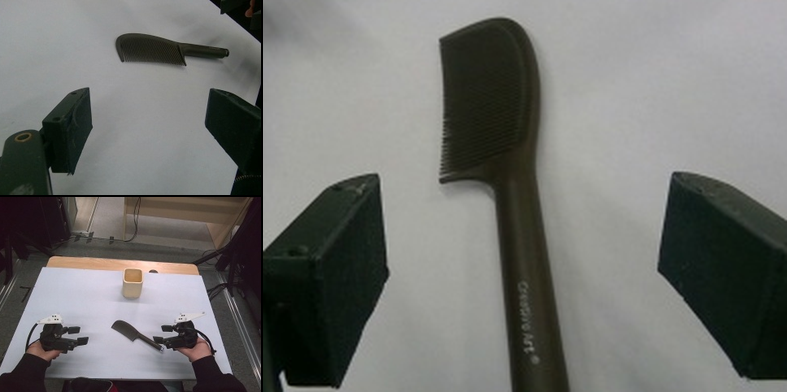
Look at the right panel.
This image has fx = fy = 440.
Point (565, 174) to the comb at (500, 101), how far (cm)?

4.9 cm

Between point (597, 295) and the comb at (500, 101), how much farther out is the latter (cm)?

4.7 cm

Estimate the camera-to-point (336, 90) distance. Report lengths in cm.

26.1 cm

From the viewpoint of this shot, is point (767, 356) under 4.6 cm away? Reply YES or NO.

NO

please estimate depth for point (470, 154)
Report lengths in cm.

20.0 cm

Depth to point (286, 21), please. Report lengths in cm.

31.6 cm

